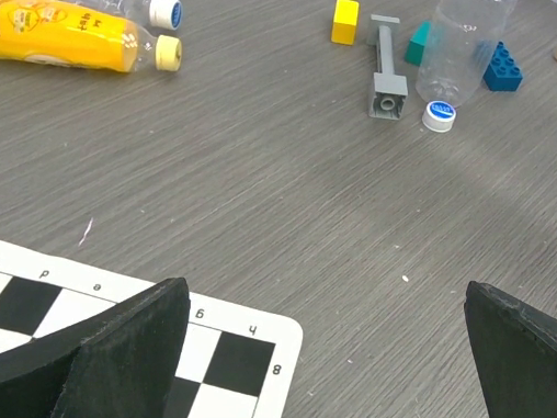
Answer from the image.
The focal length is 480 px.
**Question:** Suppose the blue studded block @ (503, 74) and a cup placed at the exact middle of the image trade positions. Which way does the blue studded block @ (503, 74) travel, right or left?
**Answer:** left

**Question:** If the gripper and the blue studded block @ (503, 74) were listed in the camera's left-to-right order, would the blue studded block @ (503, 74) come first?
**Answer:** no

